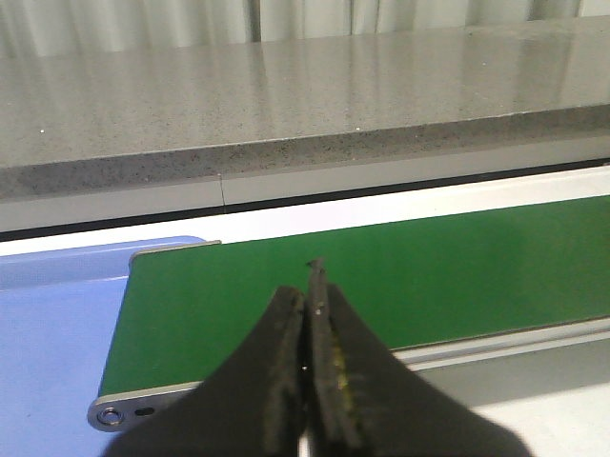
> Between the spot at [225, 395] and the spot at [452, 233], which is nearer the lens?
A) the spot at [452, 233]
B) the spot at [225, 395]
B
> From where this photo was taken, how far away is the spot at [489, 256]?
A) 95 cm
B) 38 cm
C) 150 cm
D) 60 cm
B
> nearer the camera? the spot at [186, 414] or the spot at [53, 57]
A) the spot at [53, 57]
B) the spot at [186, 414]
B
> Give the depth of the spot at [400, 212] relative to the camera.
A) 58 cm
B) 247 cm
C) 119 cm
A
